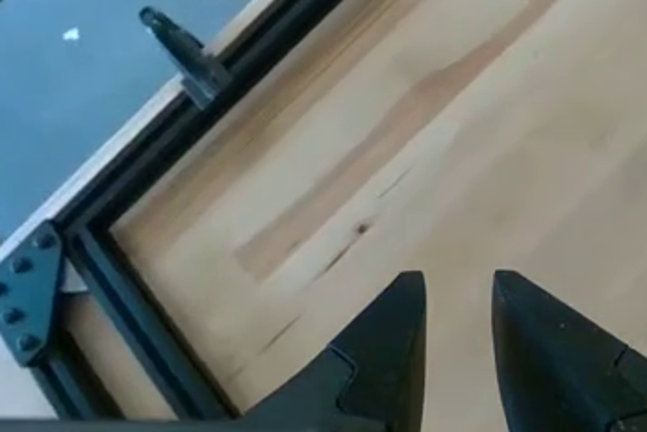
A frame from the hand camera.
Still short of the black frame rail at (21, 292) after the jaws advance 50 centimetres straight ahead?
no

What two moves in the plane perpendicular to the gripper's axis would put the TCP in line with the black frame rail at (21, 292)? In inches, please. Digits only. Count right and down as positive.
[-9.3, 4.5]

